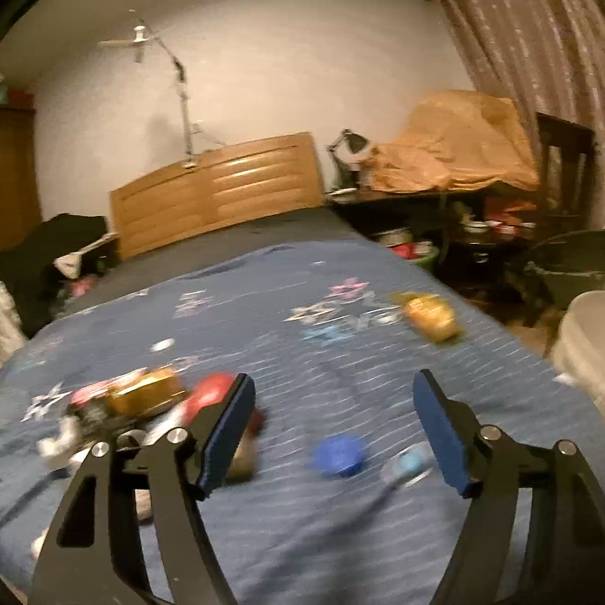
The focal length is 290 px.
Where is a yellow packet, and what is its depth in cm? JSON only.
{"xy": [430, 317], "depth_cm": 33.9}
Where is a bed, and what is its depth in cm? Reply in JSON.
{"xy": [286, 326], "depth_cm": 44.3}
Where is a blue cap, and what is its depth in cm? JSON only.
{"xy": [339, 456], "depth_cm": 20.6}
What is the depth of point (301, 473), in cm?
20.4
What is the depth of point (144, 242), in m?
1.627
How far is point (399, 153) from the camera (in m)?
1.475
